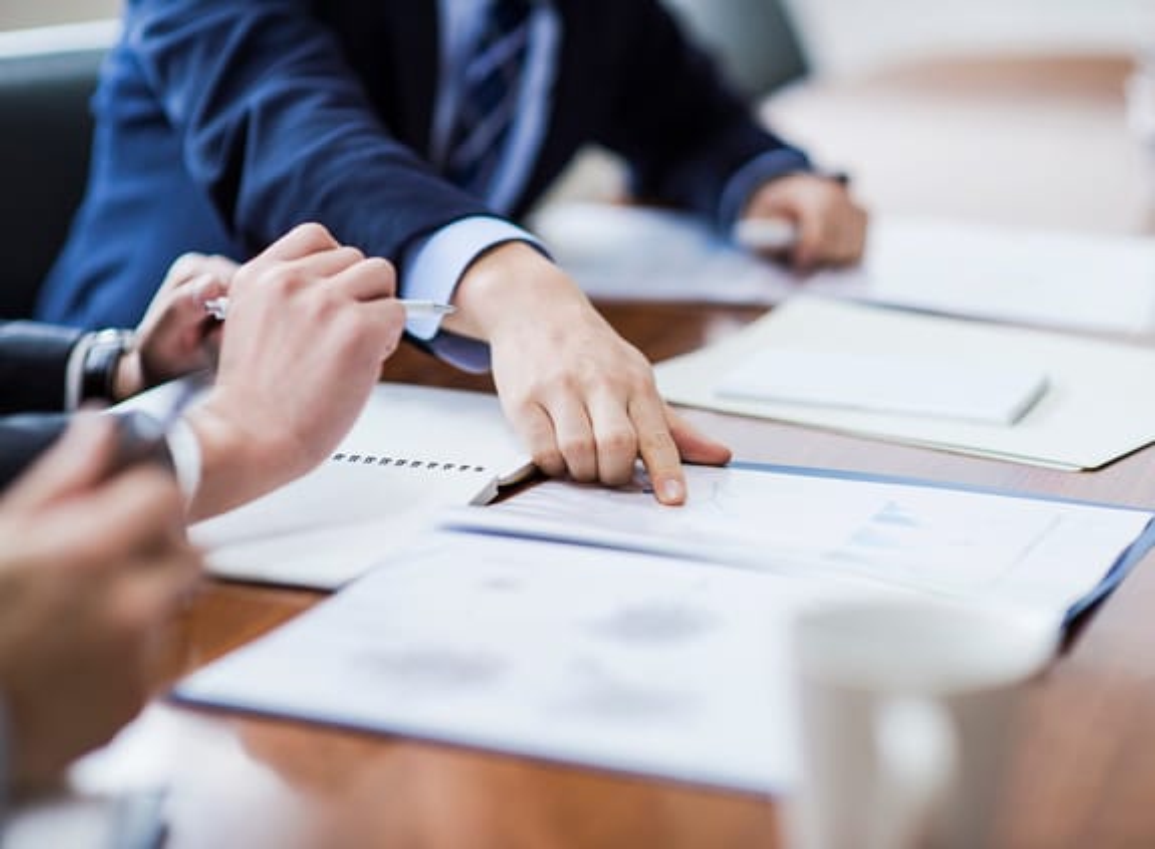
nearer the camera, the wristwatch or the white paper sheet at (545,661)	The white paper sheet
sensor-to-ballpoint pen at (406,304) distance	1.29m
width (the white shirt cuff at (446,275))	0.08m
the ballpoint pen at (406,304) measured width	0.01m
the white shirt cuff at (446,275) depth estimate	1.41m
